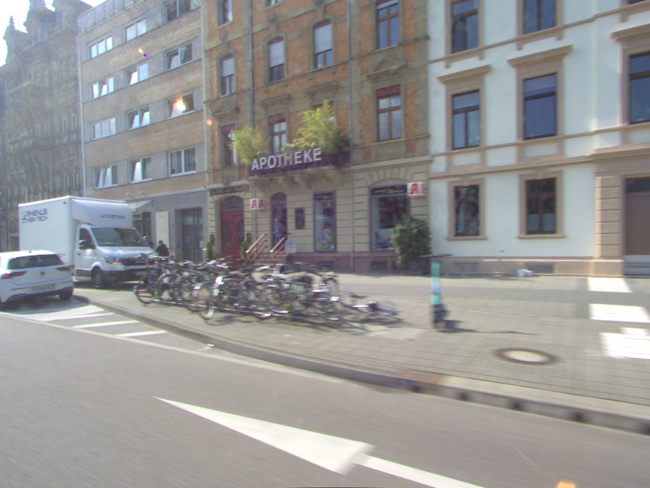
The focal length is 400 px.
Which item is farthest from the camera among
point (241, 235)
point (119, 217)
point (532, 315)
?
point (241, 235)

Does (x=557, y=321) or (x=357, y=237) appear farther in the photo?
(x=357, y=237)

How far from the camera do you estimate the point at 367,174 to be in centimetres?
1742

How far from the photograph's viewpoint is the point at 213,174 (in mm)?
22605

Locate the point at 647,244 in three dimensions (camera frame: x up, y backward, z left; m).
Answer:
(0.00, -12.47, -10.28)

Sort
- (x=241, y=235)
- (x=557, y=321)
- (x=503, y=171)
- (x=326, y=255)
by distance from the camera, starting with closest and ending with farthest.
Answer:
(x=557, y=321) < (x=503, y=171) < (x=326, y=255) < (x=241, y=235)

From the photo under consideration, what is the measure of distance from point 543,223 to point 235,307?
11227 mm

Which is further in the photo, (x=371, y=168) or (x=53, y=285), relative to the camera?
(x=371, y=168)

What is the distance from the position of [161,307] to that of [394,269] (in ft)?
33.4

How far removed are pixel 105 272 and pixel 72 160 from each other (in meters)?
22.5

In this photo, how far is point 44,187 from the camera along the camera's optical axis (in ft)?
110

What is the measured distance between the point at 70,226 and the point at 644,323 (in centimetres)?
1717

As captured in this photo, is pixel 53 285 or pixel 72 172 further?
pixel 72 172

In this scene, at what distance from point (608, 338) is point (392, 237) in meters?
9.75

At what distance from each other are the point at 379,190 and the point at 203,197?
11101 mm

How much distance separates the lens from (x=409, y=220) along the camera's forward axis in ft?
53.9

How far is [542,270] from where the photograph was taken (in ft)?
45.3

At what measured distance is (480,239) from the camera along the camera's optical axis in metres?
15.1

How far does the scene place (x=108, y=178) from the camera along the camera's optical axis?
29571mm

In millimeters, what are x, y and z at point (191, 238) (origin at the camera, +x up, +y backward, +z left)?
(326, -24907, 8273)

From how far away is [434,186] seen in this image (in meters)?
16.0

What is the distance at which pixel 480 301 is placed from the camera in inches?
382

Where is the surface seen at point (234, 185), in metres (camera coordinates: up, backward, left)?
(3.02, -21.67, 4.88)
